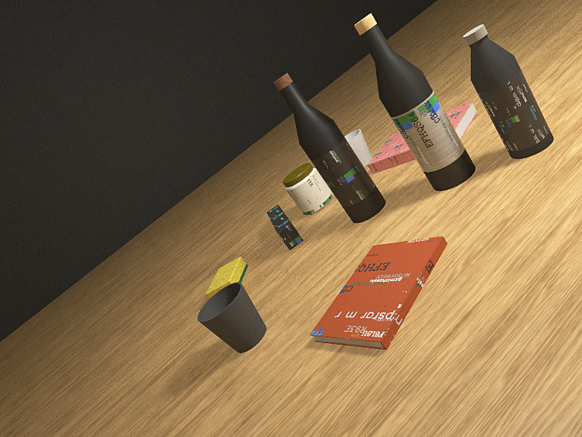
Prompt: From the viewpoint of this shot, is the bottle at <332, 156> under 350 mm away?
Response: No.

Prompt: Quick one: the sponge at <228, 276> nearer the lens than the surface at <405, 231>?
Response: No.

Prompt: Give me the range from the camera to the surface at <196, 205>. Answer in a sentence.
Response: I'd estimate 2336 mm.

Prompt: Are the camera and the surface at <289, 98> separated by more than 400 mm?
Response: Yes.

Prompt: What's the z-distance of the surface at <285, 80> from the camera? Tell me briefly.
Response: Roughly 759 mm.

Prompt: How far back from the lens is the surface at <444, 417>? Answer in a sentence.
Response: Its depth is about 380 mm.

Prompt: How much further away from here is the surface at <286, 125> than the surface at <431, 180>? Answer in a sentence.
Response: It's 2051 mm deeper.

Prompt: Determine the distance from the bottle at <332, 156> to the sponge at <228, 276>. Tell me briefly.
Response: About 357 mm, straight-line.

